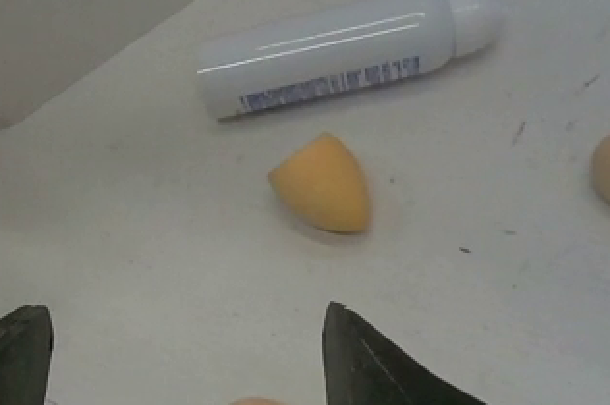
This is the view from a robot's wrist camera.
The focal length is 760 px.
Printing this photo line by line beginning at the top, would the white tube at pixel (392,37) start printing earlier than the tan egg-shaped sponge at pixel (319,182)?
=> Yes
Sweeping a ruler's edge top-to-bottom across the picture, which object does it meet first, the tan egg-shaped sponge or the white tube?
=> The white tube
